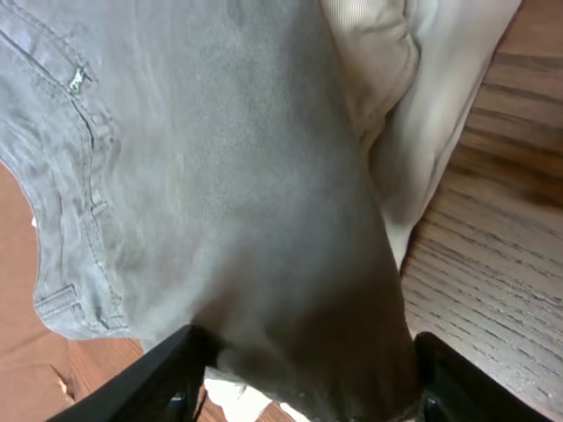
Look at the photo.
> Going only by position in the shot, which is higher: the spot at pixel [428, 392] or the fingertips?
the fingertips
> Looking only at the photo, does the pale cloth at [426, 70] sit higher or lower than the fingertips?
higher
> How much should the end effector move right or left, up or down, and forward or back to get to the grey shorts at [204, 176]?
29 mm to the left; 34 mm up; 31 mm forward
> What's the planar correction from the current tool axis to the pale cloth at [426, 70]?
36 mm to the right; 60 mm up
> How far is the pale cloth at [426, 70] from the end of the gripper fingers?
87 mm
